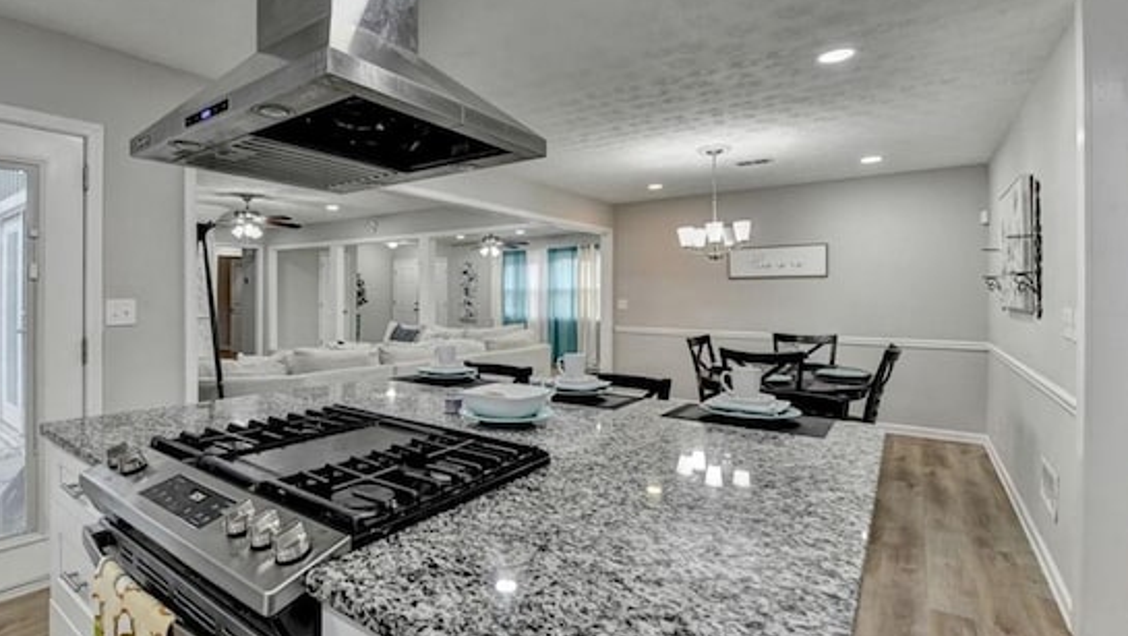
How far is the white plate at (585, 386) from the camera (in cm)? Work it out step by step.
Opposite edges: (553, 386), (609, 384)
True size ≈ 20.0 cm
Apparent size = √((609 − 553)² + (386 − 384)²) = 56 px
Focal length ≈ 580 px
Distance from the camera = focal length × true size ÷ apparent size = 580 × 20.0 ÷ 56 = 207.1 cm
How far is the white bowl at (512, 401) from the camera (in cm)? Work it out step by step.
Opposite edges: (461, 401), (550, 401)
True size ≈ 24.4 cm
Apparent size = 550 − 461 = 89 px
Distance from the camera = focal length × true size ÷ apparent size = 580 × 24.4 ÷ 89 = 159.0 cm
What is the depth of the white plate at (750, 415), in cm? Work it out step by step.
Opposite edges: (705, 413), (802, 413)
True size ≈ 28.1 cm
Apparent size = 802 − 705 = 97 px
Distance from the camera = focal length × true size ÷ apparent size = 580 × 28.1 ÷ 97 = 168.0 cm
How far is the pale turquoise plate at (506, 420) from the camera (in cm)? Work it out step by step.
Opposite edges: (459, 416), (549, 418)
True size ≈ 25.0 cm
Apparent size = √((549 − 459)² + (418 − 416)²) = 90 px
Distance from the camera = focal length × true size ÷ apparent size = 580 × 25.0 ÷ 90 = 161.1 cm
